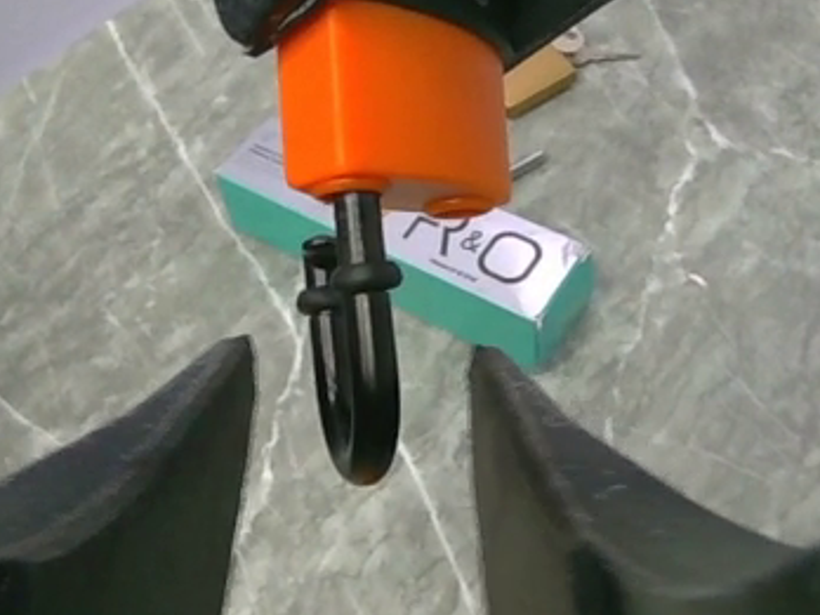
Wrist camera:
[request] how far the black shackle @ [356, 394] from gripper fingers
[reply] 2.0 centimetres
